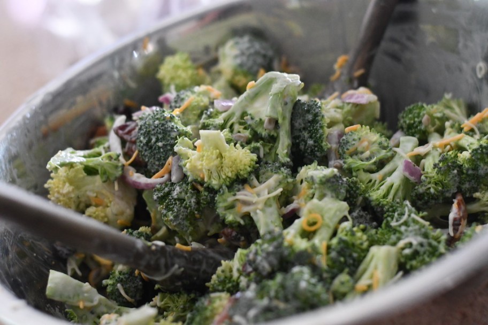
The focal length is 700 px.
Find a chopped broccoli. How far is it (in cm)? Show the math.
Location: (264, 116)
Edge pixels: (252, 147), (282, 73)
Size in the image = √((282 − 252)² + (147 − 73)²) = 80 px
Actual size ≈ 3.7 cm
Depth = focal length × actual size / size in the image = 700 × 3.7 / 80 = 32.4 cm
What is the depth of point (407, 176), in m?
0.321
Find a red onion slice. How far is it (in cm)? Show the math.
Location: (116, 138)
Edge pixels: (117, 117), (122, 163)
Size in the image = √((122 − 117)² + (163 − 117)²) = 46 px
Actual size ≈ 2.4 cm
Depth = focal length × actual size / size in the image = 700 × 2.4 / 46 = 36.5 cm
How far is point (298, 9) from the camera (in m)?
0.427
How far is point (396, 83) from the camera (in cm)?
41.4
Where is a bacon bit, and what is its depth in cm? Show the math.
Location: (457, 217)
Edge pixels: (455, 240), (460, 193)
Size in the image = √((460 − 455)² + (240 − 193)²) = 47 px
Actual size ≈ 2.1 cm
Depth = focal length × actual size / size in the image = 700 × 2.1 / 47 = 31.3 cm
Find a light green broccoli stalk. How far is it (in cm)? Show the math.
Location: (91, 186)
Edge pixels: (50, 161), (133, 213)
Size in the image = √((133 − 50)² + (213 − 161)²) = 98 px
Actual size ≈ 4.9 cm
Depth = focal length × actual size / size in the image = 700 × 4.9 / 98 = 35.0 cm
